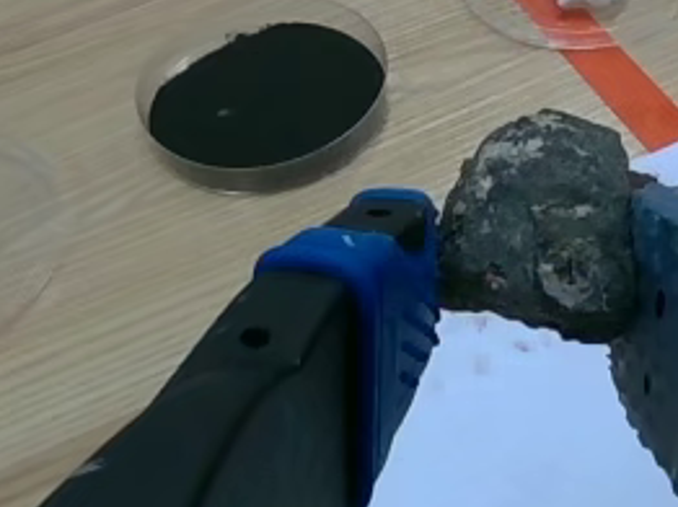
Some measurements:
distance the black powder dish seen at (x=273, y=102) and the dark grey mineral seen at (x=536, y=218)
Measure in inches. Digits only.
9.2
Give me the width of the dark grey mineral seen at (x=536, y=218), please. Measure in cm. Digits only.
2.5
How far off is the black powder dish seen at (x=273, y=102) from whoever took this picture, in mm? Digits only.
356
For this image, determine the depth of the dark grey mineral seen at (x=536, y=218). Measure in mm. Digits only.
136
